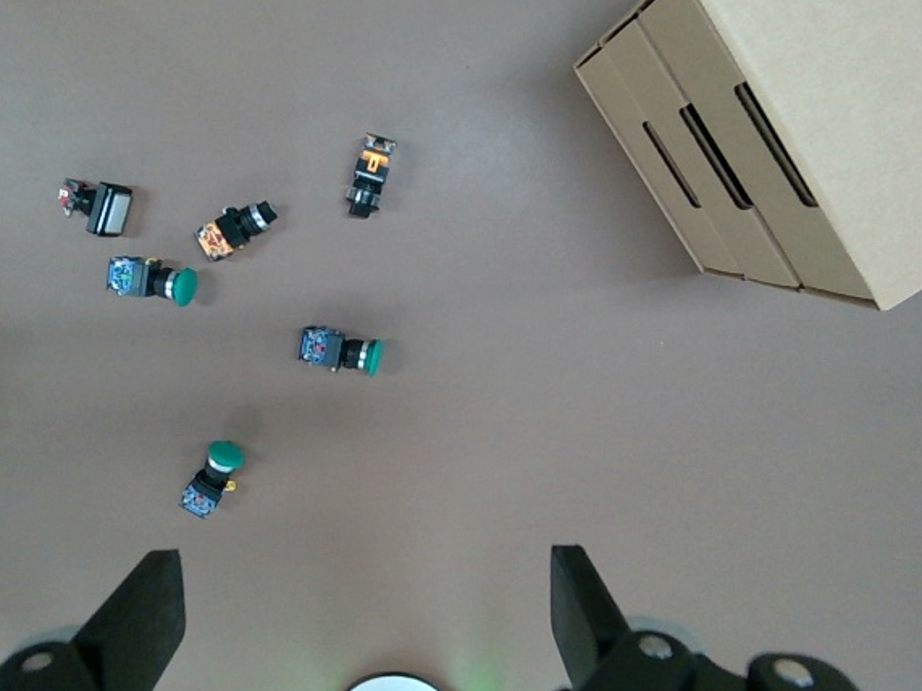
in gripper frame, up/down to the cardboard box at (785, 102)?
up: 16.8cm
The cardboard box at (785, 102) sits on which side of the fingers, left or right?
right
Give the along-axis distance from the fingertip plane to the cardboard box at (785, 102).
approximately 21.4cm
